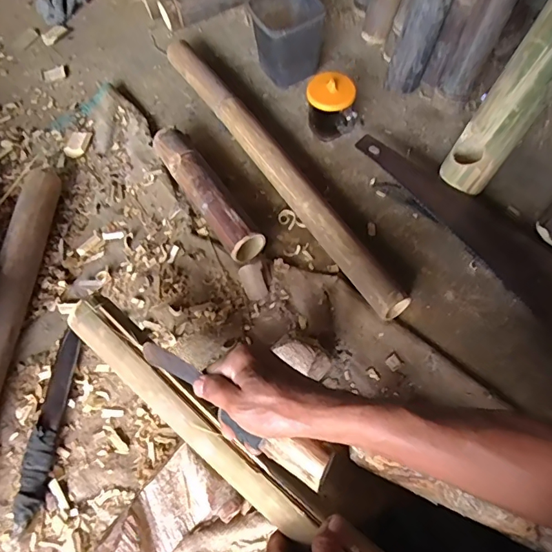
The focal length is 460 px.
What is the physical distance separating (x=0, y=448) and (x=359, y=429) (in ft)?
1.548

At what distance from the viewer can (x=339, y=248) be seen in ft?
2.127

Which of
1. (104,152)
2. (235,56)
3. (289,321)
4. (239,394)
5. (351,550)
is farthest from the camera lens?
(235,56)

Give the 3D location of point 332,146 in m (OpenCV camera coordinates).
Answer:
(0.096, -0.221, 0.786)

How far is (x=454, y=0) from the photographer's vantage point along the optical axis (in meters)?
0.718

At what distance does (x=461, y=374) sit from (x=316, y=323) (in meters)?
0.197

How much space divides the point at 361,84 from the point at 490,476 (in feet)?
2.352

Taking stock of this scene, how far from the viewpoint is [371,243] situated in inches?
28.20

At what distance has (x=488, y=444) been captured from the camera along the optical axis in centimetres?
34.1

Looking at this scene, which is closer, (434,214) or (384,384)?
(384,384)

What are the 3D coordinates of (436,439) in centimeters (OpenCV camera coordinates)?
(12.4, 12.6, 35.3)

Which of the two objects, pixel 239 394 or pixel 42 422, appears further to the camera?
pixel 42 422

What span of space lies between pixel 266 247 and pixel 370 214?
0.577 feet

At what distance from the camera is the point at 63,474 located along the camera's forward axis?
0.561 metres

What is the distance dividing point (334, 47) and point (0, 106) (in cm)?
64.7

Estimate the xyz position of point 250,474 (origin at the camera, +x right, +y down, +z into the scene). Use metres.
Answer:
(-0.026, 0.206, 0.476)

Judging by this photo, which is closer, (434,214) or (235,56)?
(434,214)

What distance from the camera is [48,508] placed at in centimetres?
54.1

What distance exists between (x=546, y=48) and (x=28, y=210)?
71.8 centimetres

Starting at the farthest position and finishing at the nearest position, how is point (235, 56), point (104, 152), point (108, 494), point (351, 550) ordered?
1. point (235, 56)
2. point (104, 152)
3. point (108, 494)
4. point (351, 550)

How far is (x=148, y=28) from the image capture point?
95.2cm

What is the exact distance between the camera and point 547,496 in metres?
0.328

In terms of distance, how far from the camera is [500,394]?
586 millimetres
